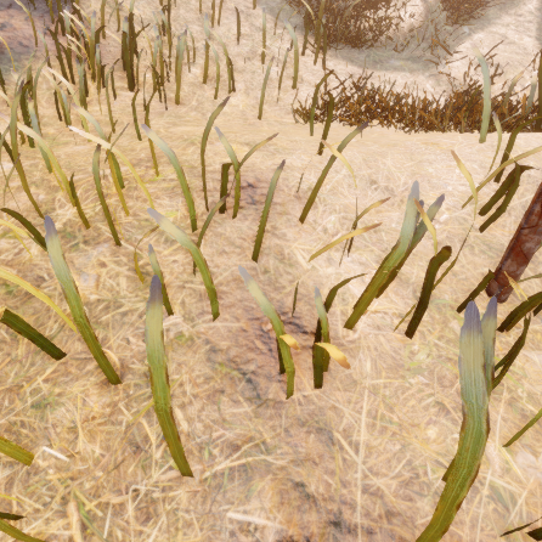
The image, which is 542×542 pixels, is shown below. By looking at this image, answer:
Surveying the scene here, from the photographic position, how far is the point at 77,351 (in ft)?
7.63

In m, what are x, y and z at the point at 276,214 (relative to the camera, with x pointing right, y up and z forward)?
(0.03, 0.46, 3.08)

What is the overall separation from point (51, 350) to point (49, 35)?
6773 millimetres

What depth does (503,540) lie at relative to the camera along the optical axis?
1743 mm

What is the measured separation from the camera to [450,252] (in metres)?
1.95

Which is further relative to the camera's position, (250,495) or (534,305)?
(534,305)

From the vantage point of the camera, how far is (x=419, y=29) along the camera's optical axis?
7445mm

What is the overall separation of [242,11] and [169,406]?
28.4 feet

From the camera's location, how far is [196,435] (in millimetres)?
2024

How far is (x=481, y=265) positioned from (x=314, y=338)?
173 centimetres

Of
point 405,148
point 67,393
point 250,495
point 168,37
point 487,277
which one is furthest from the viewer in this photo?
point 168,37

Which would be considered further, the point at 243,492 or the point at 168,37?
the point at 168,37

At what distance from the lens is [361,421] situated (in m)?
2.05

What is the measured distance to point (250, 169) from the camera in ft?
11.4

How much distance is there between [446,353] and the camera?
253cm

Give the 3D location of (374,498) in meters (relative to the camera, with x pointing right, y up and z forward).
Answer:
(0.44, -0.99, 1.80)

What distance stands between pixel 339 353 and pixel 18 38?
25.5 feet

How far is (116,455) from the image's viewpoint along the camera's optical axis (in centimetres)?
198

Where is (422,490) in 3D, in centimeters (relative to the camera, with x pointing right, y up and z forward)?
(66, -96, 183)

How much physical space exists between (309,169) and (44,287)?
7.93 ft

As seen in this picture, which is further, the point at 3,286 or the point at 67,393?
the point at 3,286

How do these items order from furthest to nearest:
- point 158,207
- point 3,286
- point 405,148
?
point 405,148
point 158,207
point 3,286

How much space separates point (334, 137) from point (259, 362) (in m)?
3.63
